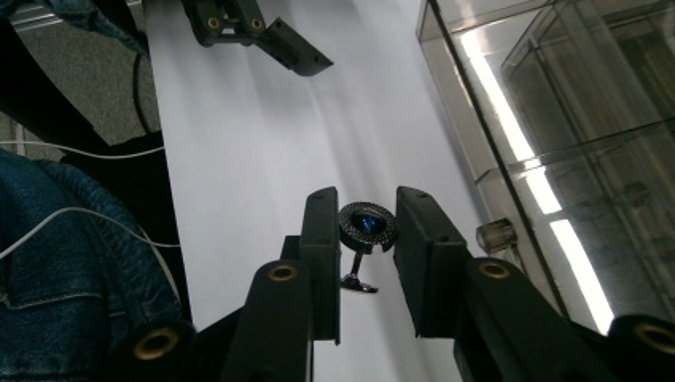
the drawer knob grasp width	1.3 cm
